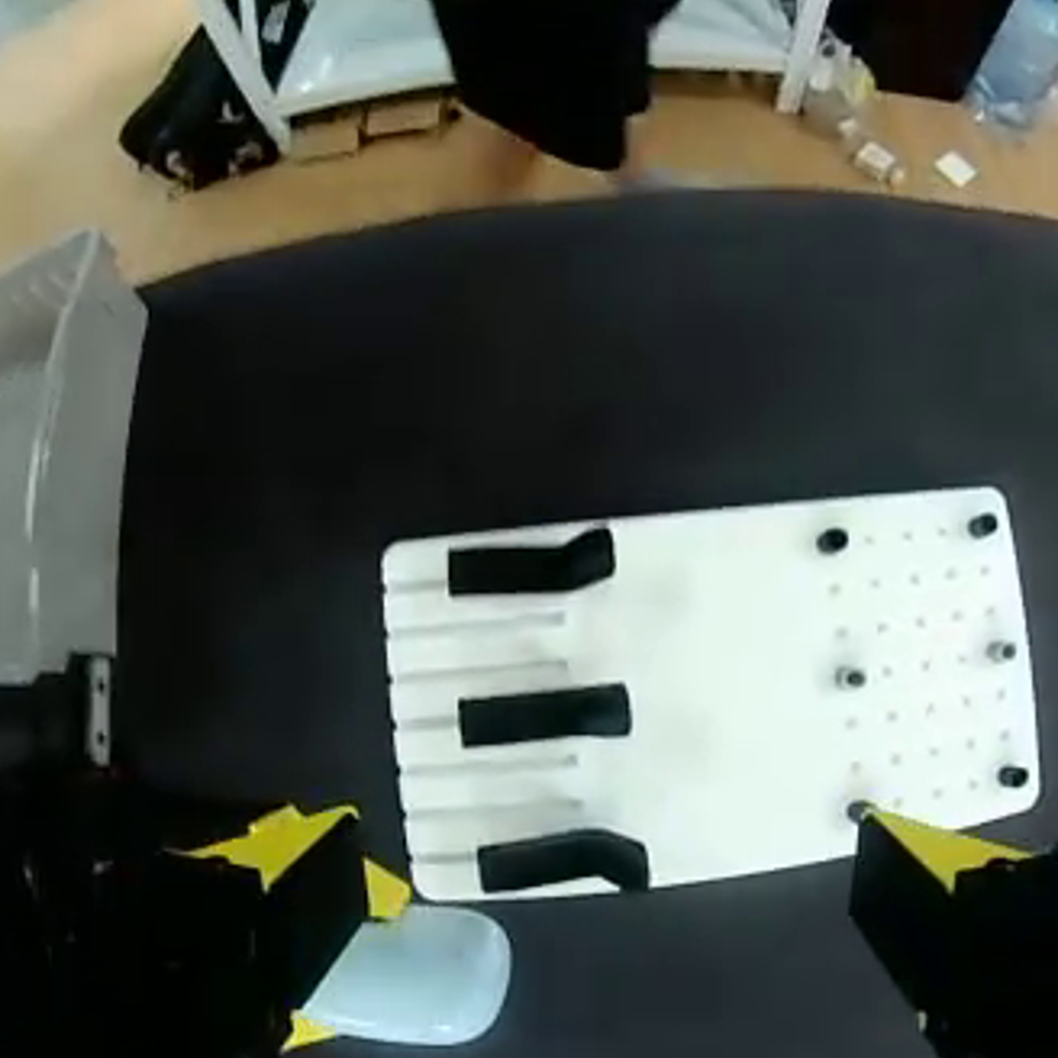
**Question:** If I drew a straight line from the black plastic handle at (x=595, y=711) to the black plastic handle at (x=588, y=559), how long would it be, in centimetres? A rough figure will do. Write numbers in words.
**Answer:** six centimetres

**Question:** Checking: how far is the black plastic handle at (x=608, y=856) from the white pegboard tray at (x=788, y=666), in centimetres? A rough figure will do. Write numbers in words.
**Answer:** eleven centimetres

